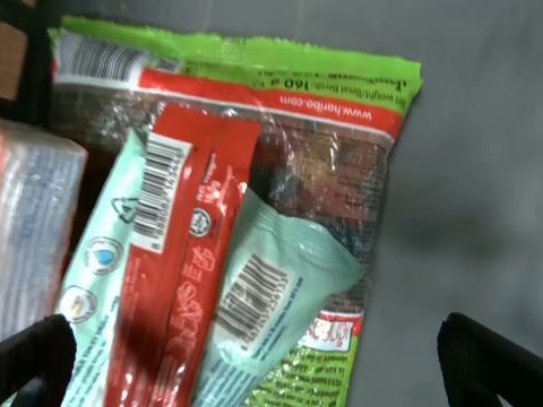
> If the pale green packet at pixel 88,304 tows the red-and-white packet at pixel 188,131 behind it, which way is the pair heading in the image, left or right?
Left
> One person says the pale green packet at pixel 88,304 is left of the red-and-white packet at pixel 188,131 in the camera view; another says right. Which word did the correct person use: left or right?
Left
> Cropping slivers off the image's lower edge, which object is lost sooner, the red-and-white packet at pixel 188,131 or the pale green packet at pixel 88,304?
The pale green packet
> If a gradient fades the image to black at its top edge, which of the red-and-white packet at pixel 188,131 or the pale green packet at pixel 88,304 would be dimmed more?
The red-and-white packet
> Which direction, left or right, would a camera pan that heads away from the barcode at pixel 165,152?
Right
